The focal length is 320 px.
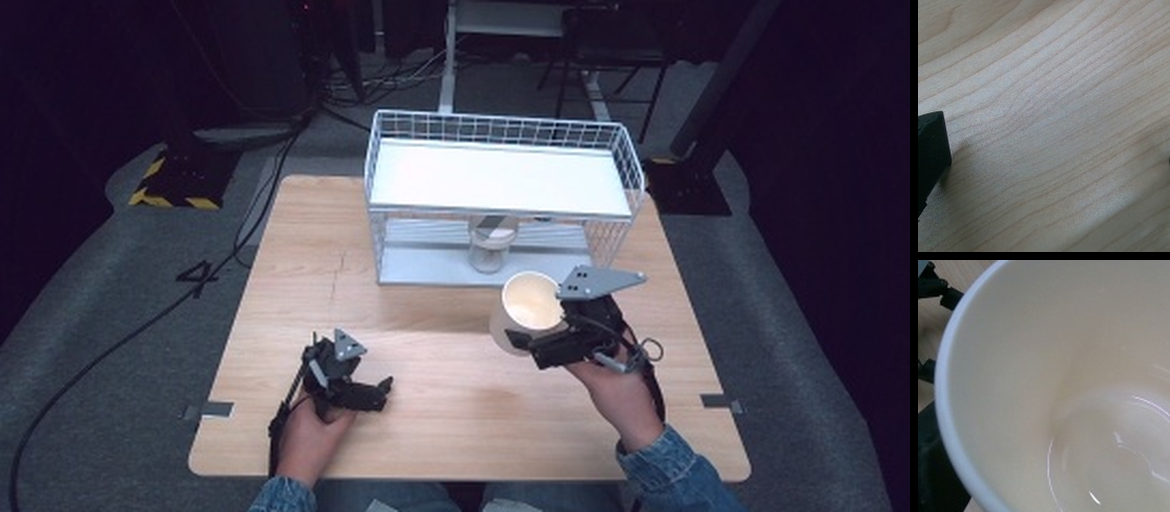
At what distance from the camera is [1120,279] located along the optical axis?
98mm

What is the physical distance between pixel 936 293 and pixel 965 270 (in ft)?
0.348

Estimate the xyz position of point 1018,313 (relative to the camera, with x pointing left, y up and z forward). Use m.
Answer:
(0.007, 0.020, 0.091)

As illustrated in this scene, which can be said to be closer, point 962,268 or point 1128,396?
point 1128,396

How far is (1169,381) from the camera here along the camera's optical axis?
126 mm

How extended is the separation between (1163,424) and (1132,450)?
0.68 inches

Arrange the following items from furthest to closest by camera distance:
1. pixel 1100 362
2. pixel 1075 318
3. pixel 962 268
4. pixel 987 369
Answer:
pixel 962 268, pixel 1100 362, pixel 1075 318, pixel 987 369

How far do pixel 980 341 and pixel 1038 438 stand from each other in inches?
1.94

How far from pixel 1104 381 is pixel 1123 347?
0.065 ft

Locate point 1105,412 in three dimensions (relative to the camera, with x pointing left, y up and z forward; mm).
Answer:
(-27, -12, 137)

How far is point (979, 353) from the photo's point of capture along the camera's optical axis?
0.269ft

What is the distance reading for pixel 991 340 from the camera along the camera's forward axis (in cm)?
8.6

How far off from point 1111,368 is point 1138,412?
0.022 meters

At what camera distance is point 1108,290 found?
10.2 cm

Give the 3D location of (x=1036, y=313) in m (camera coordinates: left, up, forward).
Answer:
(0.002, 0.021, 0.096)

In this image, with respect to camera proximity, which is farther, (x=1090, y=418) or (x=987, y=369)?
(x=1090, y=418)

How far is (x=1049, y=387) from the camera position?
0.397 feet

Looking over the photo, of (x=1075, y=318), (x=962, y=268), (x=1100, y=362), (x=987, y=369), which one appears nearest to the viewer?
(x=987, y=369)

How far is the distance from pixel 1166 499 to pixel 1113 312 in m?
0.071

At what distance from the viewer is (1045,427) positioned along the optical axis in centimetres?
12.5

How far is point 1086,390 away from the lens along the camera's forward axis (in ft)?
0.455

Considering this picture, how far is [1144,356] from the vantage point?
0.125 m

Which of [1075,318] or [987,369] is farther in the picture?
[1075,318]
